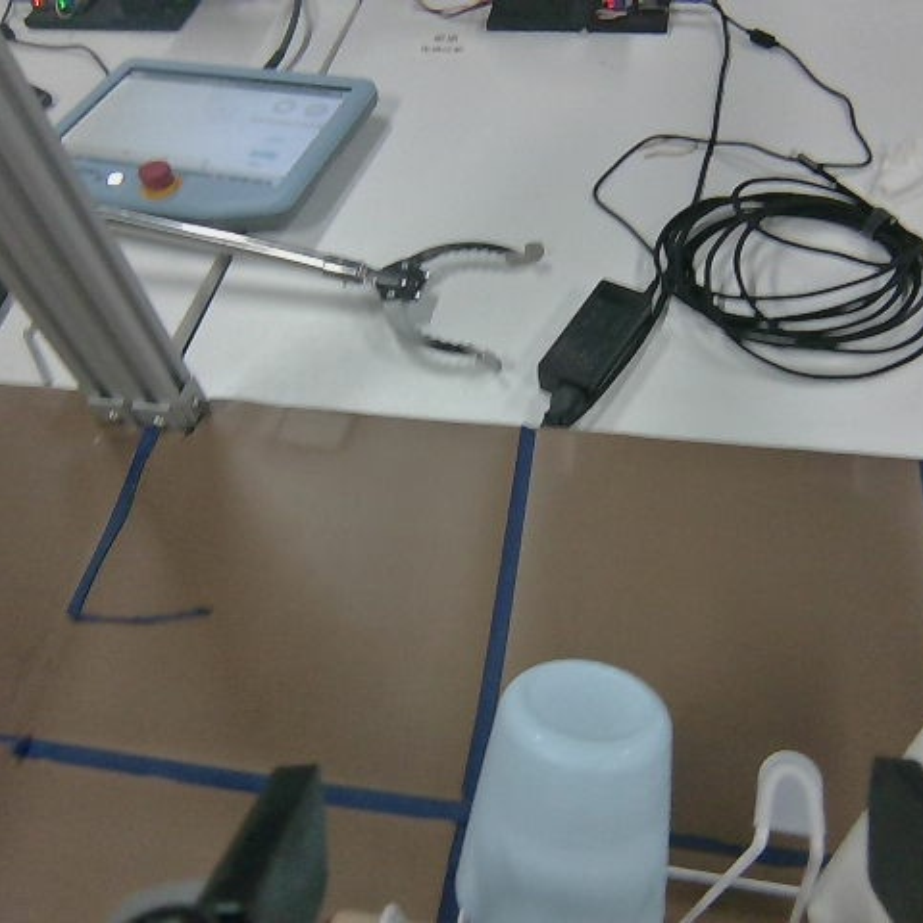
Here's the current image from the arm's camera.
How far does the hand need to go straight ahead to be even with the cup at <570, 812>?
about 119 millimeters
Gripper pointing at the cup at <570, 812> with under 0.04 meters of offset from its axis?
no
